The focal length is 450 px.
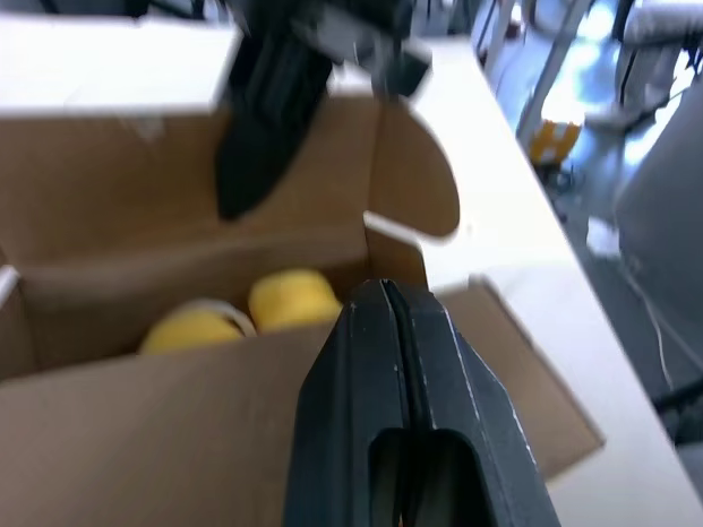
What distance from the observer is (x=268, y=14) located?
150mm

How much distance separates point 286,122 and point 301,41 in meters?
0.03

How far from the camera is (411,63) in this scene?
0.411ft

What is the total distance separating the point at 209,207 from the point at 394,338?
16.0 cm

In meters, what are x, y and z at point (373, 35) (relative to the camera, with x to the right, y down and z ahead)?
(0.006, -0.068, 0.131)

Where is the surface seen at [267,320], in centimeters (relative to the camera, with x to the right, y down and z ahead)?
(-4.0, 2.8, 21.5)

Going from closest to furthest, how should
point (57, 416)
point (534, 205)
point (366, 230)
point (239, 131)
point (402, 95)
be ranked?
point (57, 416)
point (402, 95)
point (239, 131)
point (366, 230)
point (534, 205)

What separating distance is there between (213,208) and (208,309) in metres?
0.05

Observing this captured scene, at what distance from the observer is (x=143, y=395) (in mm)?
98

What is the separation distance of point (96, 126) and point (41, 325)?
0.338 feet

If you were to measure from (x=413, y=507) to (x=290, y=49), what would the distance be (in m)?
0.15

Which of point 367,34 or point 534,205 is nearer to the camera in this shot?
point 367,34

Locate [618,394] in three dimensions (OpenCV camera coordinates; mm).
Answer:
(139, 68, 229)

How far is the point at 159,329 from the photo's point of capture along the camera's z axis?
210 millimetres

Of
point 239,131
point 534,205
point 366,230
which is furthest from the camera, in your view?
point 534,205

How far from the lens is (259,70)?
0.16 m

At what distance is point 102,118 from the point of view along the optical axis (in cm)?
16.6

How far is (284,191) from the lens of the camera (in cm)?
21.7

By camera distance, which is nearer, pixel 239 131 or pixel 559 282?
pixel 239 131

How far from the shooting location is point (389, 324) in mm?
73

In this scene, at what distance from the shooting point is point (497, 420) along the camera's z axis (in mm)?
60

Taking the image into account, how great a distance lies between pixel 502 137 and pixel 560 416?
0.34m

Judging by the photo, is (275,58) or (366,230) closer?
(275,58)
